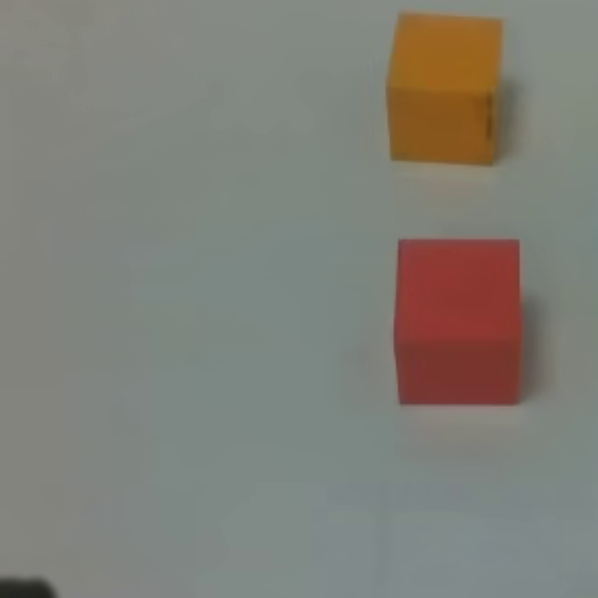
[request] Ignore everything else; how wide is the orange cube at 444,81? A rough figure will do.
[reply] about 0.04 m
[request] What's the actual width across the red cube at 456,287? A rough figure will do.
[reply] about 0.04 m
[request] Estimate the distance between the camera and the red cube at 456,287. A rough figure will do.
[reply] about 0.40 m
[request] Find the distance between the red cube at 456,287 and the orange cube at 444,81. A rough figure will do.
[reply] about 0.10 m
